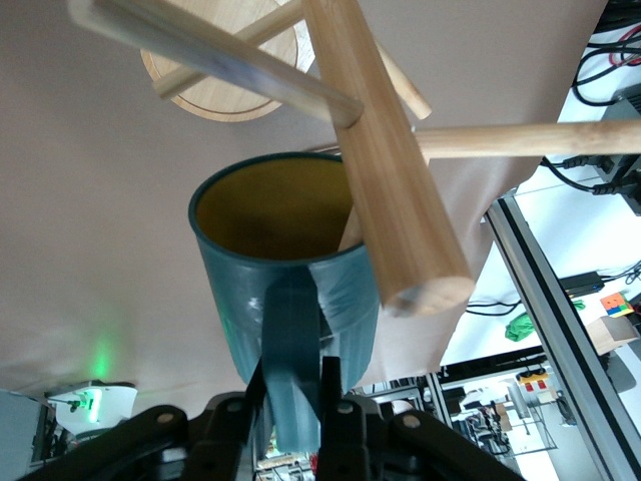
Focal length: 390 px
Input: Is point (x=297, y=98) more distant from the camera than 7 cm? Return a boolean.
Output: True
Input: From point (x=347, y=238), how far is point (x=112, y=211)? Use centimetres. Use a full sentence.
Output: The segment joining point (x=347, y=238) and point (x=112, y=211) has a length of 43.1 cm.
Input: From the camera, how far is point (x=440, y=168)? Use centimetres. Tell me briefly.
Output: The scene depth at point (x=440, y=168) is 50.2 cm.
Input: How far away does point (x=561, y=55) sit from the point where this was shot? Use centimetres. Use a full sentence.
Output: Seen from the camera, point (x=561, y=55) lies at a depth of 39.5 cm.
